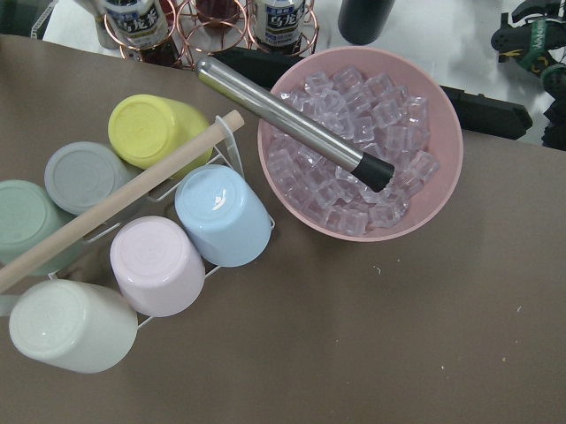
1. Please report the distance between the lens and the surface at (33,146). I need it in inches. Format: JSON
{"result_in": 18.7}
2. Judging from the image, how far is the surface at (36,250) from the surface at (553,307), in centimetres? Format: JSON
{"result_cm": 52.0}
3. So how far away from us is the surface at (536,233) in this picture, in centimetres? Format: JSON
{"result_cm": 48.3}
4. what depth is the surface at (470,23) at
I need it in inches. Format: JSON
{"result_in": 25.7}
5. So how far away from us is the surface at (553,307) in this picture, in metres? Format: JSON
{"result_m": 0.468}
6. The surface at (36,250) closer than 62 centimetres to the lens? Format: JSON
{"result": true}
